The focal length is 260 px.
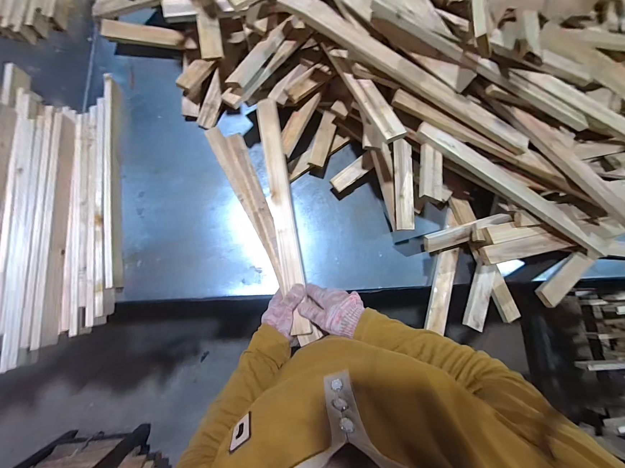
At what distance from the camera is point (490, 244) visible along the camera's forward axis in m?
0.567

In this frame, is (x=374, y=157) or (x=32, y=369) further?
(x=32, y=369)

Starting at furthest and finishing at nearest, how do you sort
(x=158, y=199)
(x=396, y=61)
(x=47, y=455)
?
1. (x=47, y=455)
2. (x=158, y=199)
3. (x=396, y=61)

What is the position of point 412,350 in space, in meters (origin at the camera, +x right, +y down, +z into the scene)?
(0.149, 0.174, 0.393)

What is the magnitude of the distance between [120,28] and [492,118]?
90.4 cm

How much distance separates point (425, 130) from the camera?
20.67 inches

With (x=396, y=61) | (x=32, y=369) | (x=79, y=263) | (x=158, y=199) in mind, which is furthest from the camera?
(x=32, y=369)

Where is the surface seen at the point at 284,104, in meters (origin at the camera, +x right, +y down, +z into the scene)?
(-0.063, -0.293, 0.598)

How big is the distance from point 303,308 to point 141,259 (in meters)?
0.407

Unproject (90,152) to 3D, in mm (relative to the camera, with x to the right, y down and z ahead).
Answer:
(-503, -184, 597)

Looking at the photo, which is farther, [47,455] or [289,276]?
[47,455]

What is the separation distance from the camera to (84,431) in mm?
1131

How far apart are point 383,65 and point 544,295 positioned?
56.2cm

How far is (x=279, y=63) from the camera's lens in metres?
0.564

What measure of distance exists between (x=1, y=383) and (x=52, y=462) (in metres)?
0.428

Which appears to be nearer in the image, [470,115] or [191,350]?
[470,115]

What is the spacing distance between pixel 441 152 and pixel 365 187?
0.191 m

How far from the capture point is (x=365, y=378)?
0.264 metres

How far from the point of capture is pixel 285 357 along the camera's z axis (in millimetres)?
464

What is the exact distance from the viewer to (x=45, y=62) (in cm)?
72.1

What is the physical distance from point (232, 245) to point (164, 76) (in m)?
0.496

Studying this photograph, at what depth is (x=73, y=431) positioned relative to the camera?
1.087 m

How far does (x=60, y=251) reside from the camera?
21.07 inches
